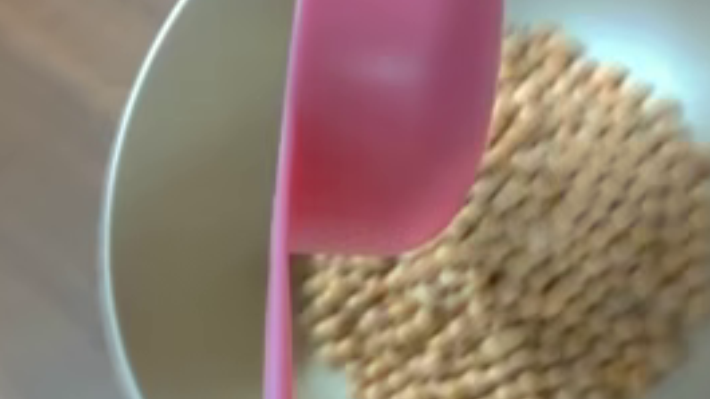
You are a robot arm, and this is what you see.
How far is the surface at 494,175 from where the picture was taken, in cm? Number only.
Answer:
22.2
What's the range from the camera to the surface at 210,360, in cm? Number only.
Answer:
22.5
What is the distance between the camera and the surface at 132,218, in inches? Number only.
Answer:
8.9
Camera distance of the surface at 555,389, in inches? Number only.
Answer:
8.3
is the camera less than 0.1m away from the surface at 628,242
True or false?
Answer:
false
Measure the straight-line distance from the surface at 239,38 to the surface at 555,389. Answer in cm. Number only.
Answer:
12.3
